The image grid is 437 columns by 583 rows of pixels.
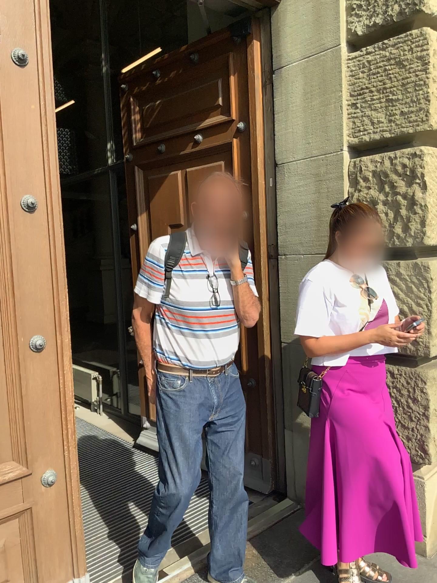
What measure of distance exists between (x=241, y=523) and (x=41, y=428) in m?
0.97

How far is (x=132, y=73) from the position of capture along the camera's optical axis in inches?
137

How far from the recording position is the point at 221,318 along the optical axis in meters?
2.00

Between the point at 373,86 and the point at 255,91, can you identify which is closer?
the point at 373,86

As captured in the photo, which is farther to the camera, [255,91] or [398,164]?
[255,91]

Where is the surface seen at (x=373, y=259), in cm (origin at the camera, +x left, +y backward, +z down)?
(-74, -231, -12)

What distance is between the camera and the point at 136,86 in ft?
11.4

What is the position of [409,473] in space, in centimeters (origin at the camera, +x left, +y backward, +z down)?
(-87, -220, 85)

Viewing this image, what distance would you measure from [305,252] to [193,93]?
4.39 ft

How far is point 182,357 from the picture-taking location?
1.95 metres

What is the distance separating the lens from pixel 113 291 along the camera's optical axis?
14.8 feet

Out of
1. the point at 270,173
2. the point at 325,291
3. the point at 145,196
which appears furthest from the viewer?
the point at 145,196

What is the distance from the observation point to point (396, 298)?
2.28m

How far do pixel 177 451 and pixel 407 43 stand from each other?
6.60 ft

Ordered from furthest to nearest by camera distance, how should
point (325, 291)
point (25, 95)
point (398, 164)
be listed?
1. point (398, 164)
2. point (325, 291)
3. point (25, 95)

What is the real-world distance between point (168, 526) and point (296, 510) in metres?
0.96

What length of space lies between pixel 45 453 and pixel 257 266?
60.3 inches

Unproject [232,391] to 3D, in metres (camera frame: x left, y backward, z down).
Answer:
(-0.06, -2.15, 0.47)

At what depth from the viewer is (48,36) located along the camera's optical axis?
70.5 inches

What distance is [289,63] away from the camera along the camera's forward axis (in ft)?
8.57

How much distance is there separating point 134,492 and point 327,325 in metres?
1.88

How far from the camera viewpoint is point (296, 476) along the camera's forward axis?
2.77 metres
